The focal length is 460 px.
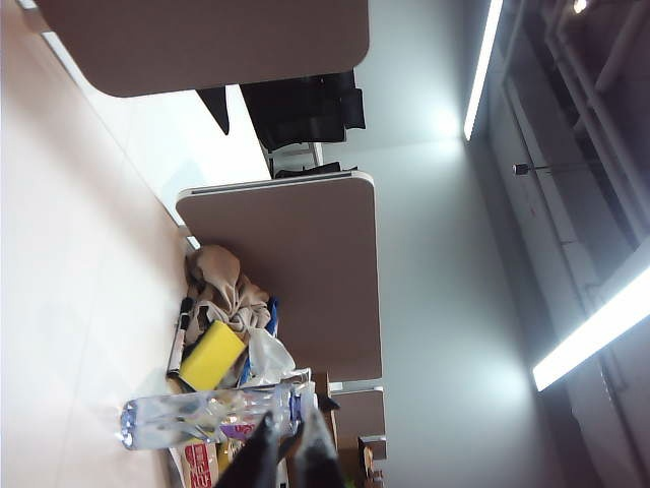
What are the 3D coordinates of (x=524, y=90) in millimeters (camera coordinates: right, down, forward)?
(2022, -1636, 4909)

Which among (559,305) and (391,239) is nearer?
(559,305)

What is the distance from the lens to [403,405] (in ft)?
15.346

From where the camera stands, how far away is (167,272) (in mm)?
730

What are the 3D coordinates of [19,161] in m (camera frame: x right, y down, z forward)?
(-0.292, -0.078, 0.430)

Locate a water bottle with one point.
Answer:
(203, 417)

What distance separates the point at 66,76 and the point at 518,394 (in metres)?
4.919

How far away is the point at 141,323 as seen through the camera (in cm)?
63.0

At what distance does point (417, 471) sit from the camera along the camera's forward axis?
174.12 inches

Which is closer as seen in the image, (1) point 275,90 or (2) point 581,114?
(1) point 275,90

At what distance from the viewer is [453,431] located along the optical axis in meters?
4.529

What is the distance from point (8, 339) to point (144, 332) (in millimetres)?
249

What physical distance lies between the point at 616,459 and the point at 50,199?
4.564 meters

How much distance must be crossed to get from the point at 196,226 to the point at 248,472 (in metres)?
0.739

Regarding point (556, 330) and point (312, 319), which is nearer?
point (312, 319)

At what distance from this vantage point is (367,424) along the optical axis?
2.255 metres

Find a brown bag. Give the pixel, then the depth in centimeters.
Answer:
[218, 280], 78.7 centimeters

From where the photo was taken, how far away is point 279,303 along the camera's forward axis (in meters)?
1.058

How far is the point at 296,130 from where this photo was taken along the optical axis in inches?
136.18
